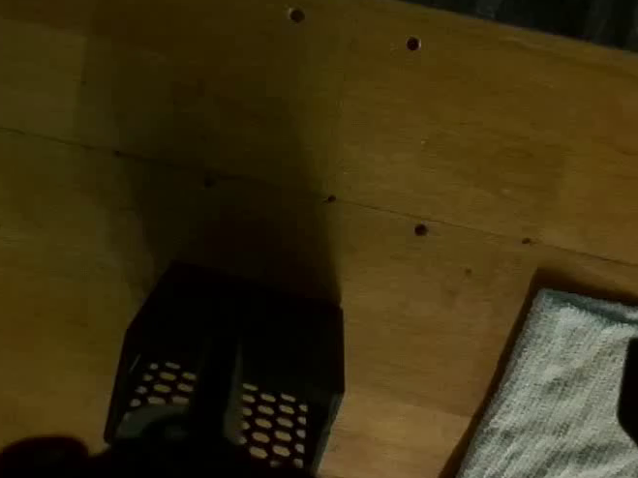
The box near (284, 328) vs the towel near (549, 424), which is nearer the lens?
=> The box
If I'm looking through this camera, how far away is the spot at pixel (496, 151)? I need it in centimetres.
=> Approx. 50.3 cm
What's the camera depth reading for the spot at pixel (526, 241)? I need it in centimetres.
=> Approx. 52.3 cm
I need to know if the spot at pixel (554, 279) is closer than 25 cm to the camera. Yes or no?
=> No
